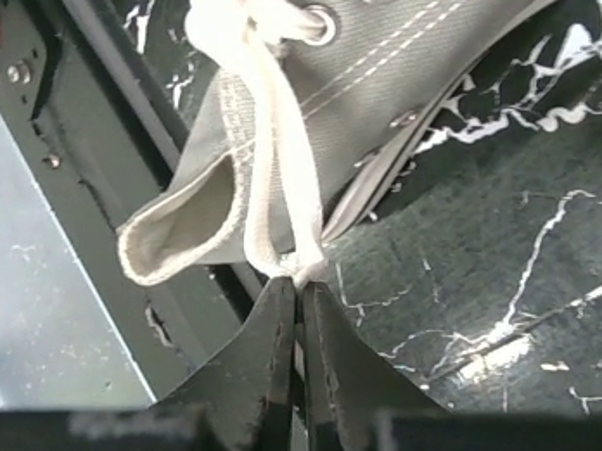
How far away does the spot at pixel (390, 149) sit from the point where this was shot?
20.0 centimetres.
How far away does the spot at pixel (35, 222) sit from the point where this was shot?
46.9 centimetres.
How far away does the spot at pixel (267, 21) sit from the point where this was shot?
14.3 centimetres.
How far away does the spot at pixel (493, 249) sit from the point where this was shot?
20.5 centimetres.
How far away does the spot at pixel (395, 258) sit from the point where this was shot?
23.6 centimetres.
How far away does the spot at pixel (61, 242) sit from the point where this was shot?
44.6 centimetres.
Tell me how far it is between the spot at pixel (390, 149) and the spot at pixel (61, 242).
30.9 centimetres.
